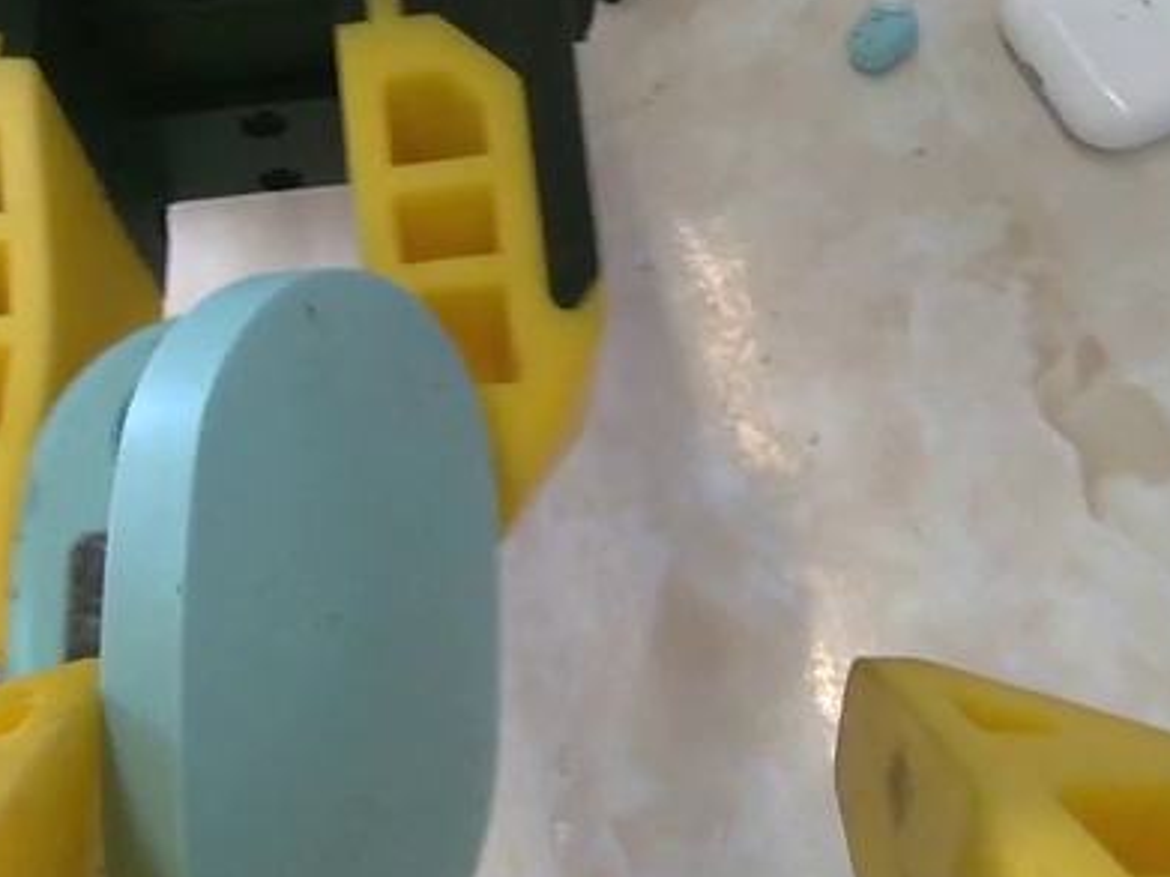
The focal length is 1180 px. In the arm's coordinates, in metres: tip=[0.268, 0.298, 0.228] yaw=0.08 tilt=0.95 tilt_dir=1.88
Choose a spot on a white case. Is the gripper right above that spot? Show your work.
White case: at (1120, 37)
Spot straight below the gripper: (758, 810)
Offset right in the image ≈ 0.114 m
Offset up in the image ≈ 0.180 m
Image right, in the arm's axes = (cos(yaw), sin(yaw)) = (cos(0.08), sin(0.08)) = (0.997, 0.080)
Image up, in the arm's axes = (-sin(yaw), cos(yaw)) = (-0.080, 0.997)
Move = offset right · image right + offset up · image up = 0.114 · (0.997, 0.080) + 0.180 · (-0.080, 0.997) = (0.099, 0.189) m
New position = tip + move = (0.268, 0.298) + (0.099, 0.189) = (0.367, 0.487) m
Distance to move = √(0.099² + 0.189²) = 0.213 m
Lined up (within 0.02 m)? 0.213 ≥ 0.02, so no
